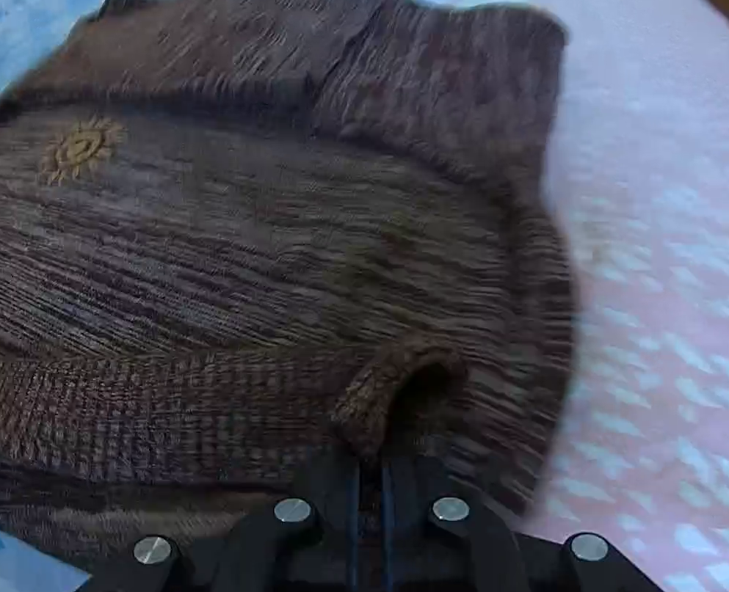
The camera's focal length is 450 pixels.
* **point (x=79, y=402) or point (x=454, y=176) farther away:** point (x=454, y=176)
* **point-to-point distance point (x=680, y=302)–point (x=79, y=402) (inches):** 9.2
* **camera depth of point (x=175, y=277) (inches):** 6.3
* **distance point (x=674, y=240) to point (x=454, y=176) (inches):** 4.4
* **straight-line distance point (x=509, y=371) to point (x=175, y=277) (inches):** 4.8
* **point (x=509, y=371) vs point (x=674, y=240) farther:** point (x=674, y=240)
